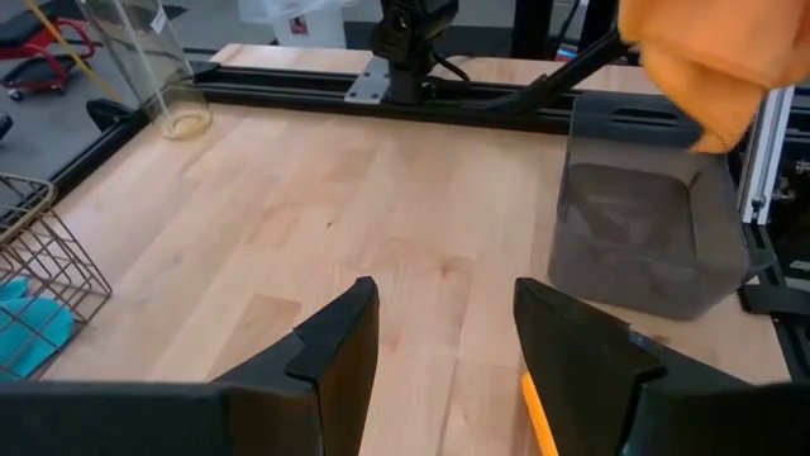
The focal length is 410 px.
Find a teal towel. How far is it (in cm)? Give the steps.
Position in the image: (23, 361)
Endpoints: (36, 298), (36, 367)
Apparent span = 367 - 298 = 69 px
Actual span ~ 5.9 cm
Distance = focal length * actual span / apparent span = 410 * 5.9 / 69 = 35.1 cm
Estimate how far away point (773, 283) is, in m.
0.338
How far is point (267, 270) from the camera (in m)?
0.387
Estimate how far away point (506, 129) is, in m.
0.503
